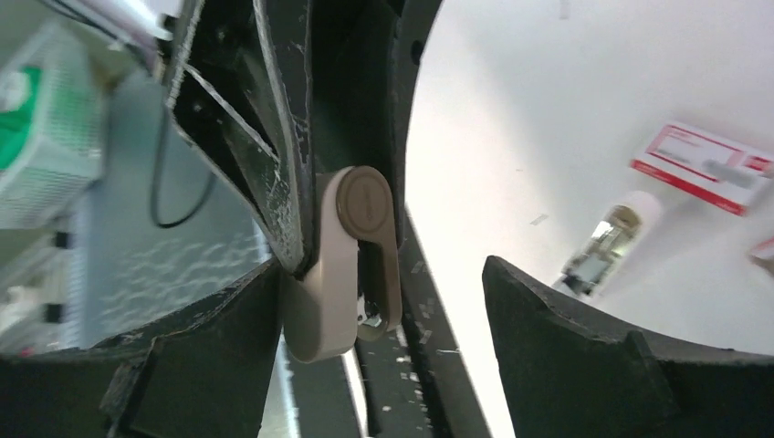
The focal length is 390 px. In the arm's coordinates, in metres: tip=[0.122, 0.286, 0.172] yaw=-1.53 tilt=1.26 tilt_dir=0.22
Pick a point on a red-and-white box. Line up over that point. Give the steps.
Red-and-white box: pixel (716, 168)
Going straight down, the gripper lands at: (385, 264)
Offset right in the picture ~ 0.147 m
Offset up in the picture ~ 0.074 m
Picture right, in the arm's axes = (cos(yaw), sin(yaw)) = (cos(-1.53), sin(-1.53)) = (0.041, -0.999)
Picture up, in the arm's axes = (-sin(yaw), cos(yaw)) = (0.999, 0.041)
Move = offset right * picture right + offset up * picture up = 0.147 * (0.041, -0.999) + 0.074 * (0.999, 0.041) = (0.080, -0.144) m
New position = tip + move = (0.122, 0.286) + (0.080, -0.144) = (0.202, 0.142) m
Distance to move = sqrt(0.080**2 + (-0.144)**2) = 0.165 m
Lined up before the move (within 0.02 m)? 0.165 >= 0.02, so no
